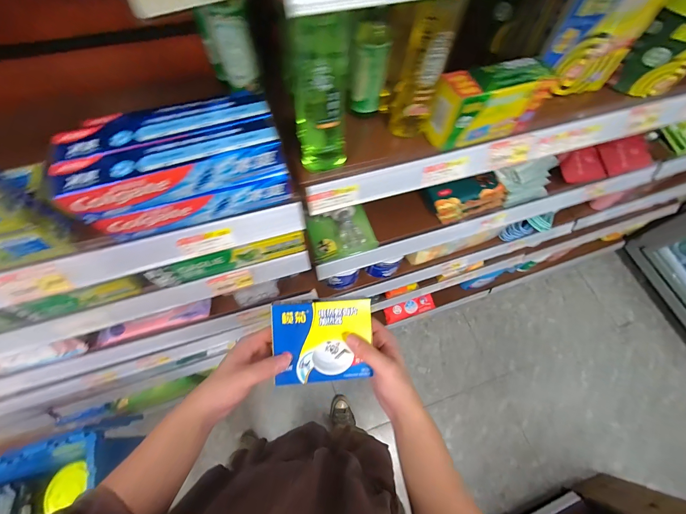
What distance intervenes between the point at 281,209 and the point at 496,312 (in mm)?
1728

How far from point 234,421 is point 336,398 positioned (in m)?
0.525

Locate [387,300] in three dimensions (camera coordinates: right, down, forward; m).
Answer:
(0.175, 0.171, 1.166)

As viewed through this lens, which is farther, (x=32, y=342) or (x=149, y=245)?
(x=32, y=342)

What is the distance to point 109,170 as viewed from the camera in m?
0.273

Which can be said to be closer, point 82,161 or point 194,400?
point 82,161

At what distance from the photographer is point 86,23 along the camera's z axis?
394 millimetres

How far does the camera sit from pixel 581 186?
721mm

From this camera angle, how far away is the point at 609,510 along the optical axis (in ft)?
3.885

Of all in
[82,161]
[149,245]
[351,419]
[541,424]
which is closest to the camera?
[82,161]

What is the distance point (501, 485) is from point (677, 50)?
5.450 feet

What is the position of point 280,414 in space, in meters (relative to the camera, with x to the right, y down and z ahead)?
(-0.321, 0.813, 1.527)

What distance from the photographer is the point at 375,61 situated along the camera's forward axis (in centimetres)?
34.1

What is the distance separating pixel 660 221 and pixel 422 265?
5.590 ft

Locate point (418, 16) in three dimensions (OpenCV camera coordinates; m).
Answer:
(0.074, -0.235, 0.290)

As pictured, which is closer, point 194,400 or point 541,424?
point 194,400

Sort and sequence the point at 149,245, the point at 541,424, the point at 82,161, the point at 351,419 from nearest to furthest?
the point at 82,161, the point at 149,245, the point at 351,419, the point at 541,424

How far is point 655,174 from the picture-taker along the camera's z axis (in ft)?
2.547

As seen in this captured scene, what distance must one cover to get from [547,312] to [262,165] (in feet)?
6.902

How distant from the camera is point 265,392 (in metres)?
1.561

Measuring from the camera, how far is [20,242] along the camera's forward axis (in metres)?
0.300

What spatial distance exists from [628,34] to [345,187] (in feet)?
1.397

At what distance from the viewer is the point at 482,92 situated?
0.328 m
